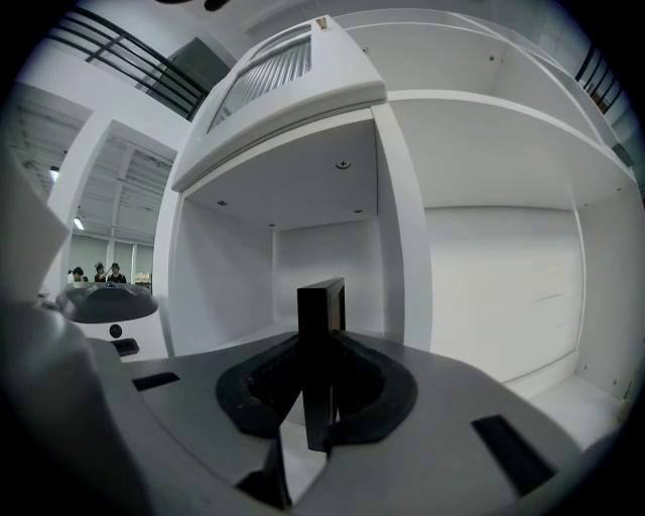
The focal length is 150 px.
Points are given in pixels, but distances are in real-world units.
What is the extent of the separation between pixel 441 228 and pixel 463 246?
0.061m

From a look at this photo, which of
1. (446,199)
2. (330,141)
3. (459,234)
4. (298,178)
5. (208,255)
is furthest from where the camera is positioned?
(459,234)

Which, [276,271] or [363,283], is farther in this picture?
[276,271]

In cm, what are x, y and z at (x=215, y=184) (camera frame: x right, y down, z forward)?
(-13.4, -8.8, 15.6)

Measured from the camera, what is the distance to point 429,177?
0.176 m

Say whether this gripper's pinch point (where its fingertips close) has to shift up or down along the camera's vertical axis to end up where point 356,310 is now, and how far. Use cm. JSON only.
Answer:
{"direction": "down", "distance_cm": 6.3}

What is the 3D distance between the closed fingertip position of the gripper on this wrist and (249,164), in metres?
0.163

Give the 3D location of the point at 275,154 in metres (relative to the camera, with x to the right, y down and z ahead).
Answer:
(-0.044, -0.095, 0.125)

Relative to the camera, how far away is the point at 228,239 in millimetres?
251

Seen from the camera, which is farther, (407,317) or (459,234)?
(459,234)

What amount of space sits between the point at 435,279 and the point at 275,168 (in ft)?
1.113

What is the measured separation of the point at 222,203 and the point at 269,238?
0.547 feet

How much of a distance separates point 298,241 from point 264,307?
0.585 ft

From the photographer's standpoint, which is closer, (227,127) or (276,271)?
(227,127)

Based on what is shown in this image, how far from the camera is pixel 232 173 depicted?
0.143 m

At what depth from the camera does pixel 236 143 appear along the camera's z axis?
12.2 centimetres

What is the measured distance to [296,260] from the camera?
0.367 meters

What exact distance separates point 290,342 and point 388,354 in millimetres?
58

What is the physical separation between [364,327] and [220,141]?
37.8 centimetres

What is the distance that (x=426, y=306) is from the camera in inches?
2.59

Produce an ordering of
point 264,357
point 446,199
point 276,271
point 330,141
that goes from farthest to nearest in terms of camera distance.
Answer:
point 276,271 > point 446,199 > point 330,141 > point 264,357

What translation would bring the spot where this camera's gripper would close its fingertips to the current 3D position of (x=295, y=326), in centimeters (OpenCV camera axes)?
(-5.7, 11.5, 23.4)

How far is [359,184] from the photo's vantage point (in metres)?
0.183

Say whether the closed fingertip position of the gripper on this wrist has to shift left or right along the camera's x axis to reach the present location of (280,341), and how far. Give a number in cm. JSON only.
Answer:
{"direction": "left", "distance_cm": 2.0}

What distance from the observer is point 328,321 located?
87 mm

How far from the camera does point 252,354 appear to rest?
64 millimetres

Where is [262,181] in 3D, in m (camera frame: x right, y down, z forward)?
(-0.073, -0.089, 0.166)
